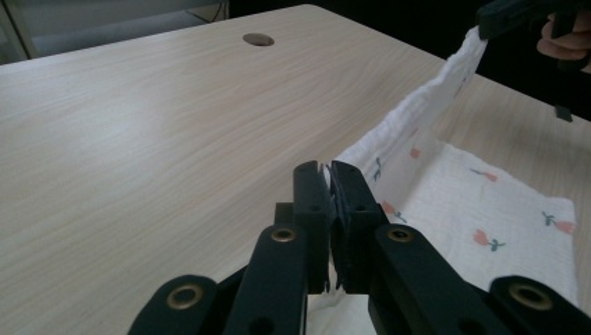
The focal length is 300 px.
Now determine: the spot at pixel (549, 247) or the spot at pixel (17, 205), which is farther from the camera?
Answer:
spot at pixel (549, 247)
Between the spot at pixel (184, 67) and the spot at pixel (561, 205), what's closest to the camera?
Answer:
spot at pixel (561, 205)
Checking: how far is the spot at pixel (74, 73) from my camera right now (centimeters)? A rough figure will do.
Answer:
33
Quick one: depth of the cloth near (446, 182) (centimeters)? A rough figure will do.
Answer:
30
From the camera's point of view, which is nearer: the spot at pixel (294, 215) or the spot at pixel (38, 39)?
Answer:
spot at pixel (294, 215)
